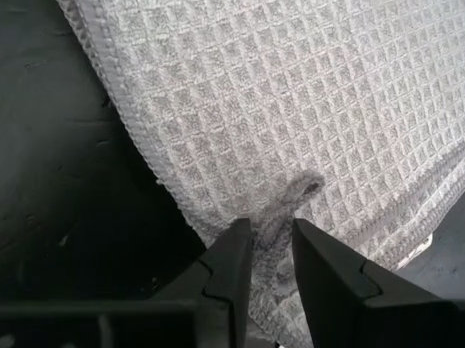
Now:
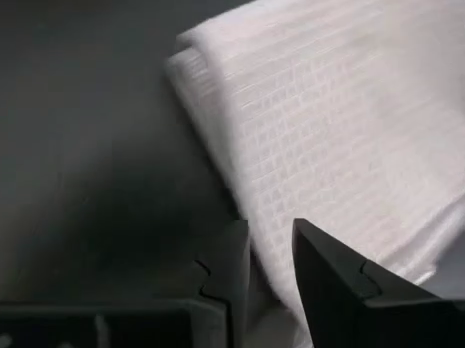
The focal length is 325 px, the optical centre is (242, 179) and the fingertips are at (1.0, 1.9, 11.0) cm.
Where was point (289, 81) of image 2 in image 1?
out of view
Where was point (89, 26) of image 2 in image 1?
out of view
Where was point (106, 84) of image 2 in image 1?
out of view
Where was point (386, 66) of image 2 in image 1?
out of view
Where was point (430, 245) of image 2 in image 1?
[430, 199]
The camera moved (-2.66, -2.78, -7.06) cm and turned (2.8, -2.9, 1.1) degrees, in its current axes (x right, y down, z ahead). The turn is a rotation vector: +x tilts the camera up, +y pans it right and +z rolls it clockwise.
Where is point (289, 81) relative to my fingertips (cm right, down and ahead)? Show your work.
In image 1: out of view, so can't triangulate
Depth ≈ 16.6 cm
Right of the camera = (x − centre x) × depth / focal length = (289 − 242) × 16.6 / 325 = 2.4 cm
Down from the camera = (y − centre y) × depth / focal length = (81 − 179) × 16.6 / 325 = -5.0 cm
Offset = (right, down, depth) − fingertips = (2.4, -5.0, 16.6) − (1.0, 1.9, 11.0) = (1.4, -6.9, 5.6) cm
Between the fingers? no
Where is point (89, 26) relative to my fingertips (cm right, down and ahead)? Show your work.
In image 1: out of view, so can't triangulate
Depth ≈ 13.7 cm
Right of the camera = (x − centre x) × depth / focal length = (89 − 242) × 13.7 / 325 = -6.4 cm
Down from the camera = (y − centre y) × depth / focal length = (26 − 179) × 13.7 / 325 = -6.4 cm
Offset = (right, down, depth) − fingertips = (-6.4, -6.4, 13.7) − (1.0, 1.9, 11.0) = (-7.4, -8.3, 2.7) cm
Between the fingers? no
